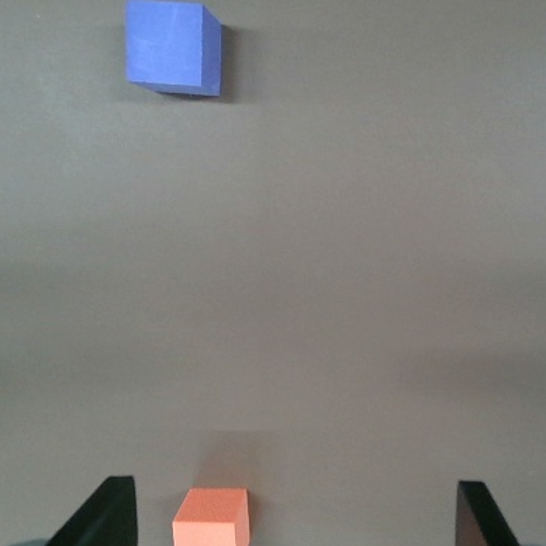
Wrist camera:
The estimated depth of the blue block near (172, 35) from the camera is 41.6 cm.
The estimated width of the blue block near (172, 35) is 7.3 cm.
